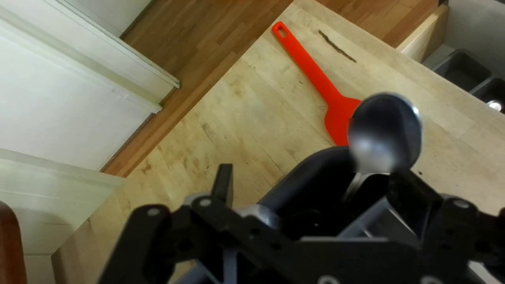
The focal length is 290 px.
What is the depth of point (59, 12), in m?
1.304
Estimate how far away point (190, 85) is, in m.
1.851
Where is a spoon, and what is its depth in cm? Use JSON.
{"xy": [389, 130], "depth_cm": 15.3}
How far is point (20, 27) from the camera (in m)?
1.225
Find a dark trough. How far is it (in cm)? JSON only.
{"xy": [307, 173], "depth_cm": 20.6}
